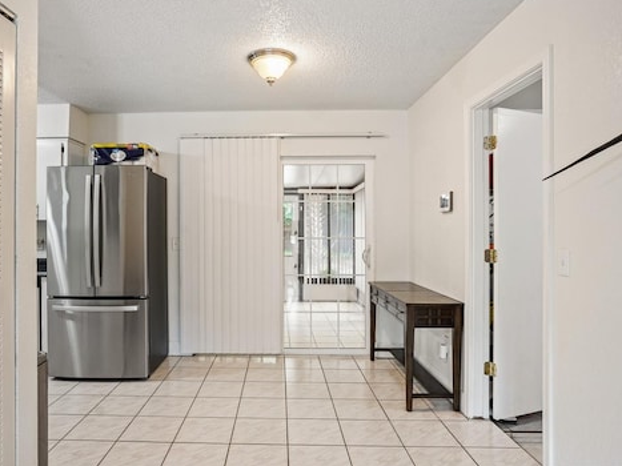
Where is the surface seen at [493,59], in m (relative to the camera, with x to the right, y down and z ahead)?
(1.08, -1.04, 2.63)

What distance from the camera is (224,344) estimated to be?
414cm

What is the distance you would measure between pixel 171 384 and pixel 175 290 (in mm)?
1014

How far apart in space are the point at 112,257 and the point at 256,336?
160 cm

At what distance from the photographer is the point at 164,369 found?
375 cm

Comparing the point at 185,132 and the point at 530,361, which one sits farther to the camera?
the point at 185,132

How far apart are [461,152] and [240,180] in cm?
206

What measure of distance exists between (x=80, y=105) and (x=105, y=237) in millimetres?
1451

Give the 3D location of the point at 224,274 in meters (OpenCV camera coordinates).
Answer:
(-0.87, 0.42, 4.12)

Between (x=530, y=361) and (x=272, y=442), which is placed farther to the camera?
(x=530, y=361)

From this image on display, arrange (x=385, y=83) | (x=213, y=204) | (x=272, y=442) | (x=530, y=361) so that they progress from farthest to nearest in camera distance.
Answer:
(x=213, y=204), (x=385, y=83), (x=530, y=361), (x=272, y=442)

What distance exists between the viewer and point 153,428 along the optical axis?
103 inches

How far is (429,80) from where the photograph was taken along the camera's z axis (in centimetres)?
346

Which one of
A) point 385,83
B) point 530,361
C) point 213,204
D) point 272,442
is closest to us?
point 272,442

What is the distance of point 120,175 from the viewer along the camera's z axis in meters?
3.34

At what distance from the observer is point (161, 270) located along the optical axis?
3.85 meters

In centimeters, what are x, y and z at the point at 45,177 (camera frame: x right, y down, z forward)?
(-234, -49, 350)

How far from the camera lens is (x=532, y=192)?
2901 millimetres

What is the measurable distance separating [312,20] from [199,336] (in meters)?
3.04

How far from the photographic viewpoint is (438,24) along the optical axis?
252cm

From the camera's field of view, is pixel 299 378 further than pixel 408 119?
No

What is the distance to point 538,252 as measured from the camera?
2918mm

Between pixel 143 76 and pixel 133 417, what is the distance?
98.5 inches
